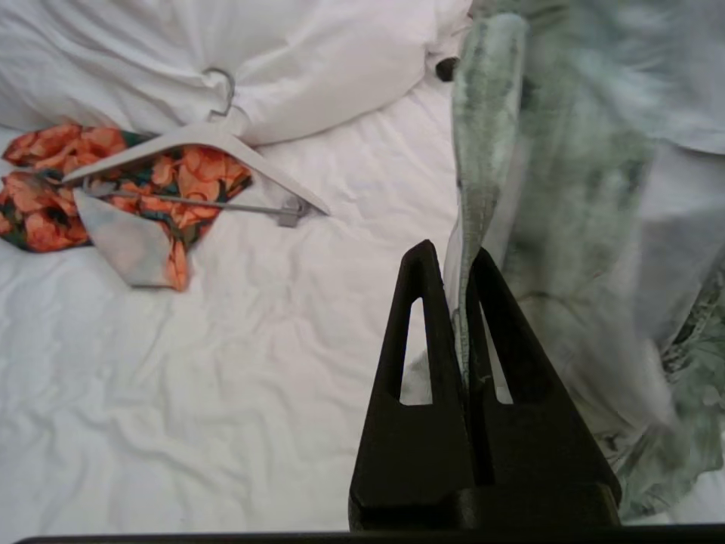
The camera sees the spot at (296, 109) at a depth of 85.3 cm.
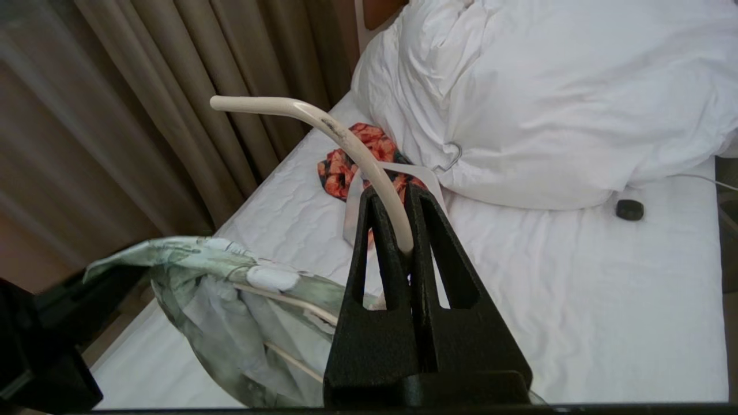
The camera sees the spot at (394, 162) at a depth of 110.2 cm.
